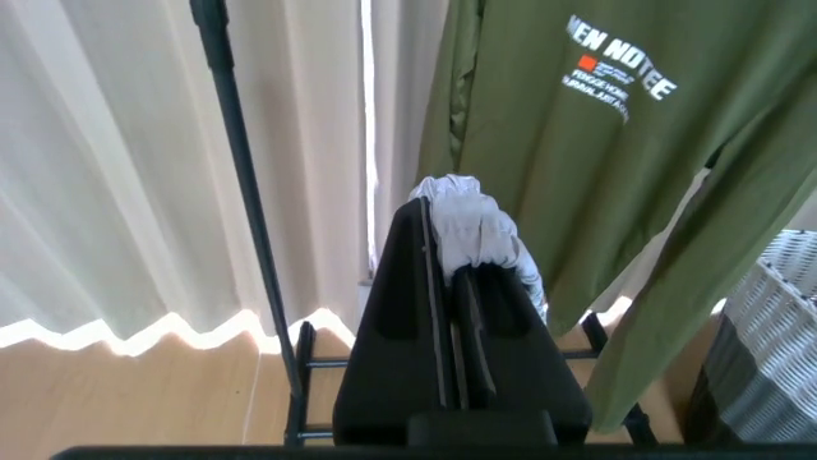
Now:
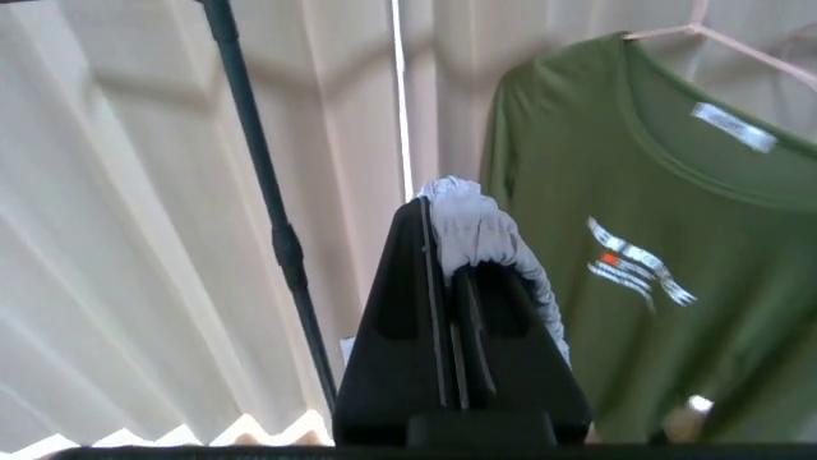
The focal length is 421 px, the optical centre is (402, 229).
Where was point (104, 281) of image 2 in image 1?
out of view
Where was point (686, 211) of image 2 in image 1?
out of view
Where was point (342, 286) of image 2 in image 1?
[284, 142]
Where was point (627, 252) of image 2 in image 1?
[606, 49]
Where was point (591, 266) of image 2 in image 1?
[566, 78]
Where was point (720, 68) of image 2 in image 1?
out of view
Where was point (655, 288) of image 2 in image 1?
[633, 92]
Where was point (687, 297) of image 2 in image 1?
[667, 87]
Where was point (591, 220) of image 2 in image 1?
[573, 19]
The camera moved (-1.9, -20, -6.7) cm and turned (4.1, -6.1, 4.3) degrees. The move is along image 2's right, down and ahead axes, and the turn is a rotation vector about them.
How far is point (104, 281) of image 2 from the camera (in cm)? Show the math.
Match in image 1: out of view, so can't triangulate
Estimated depth ≈ 76.4 cm
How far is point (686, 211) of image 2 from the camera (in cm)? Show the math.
Match in image 1: out of view, so can't triangulate
Estimated depth ≈ 41.7 cm
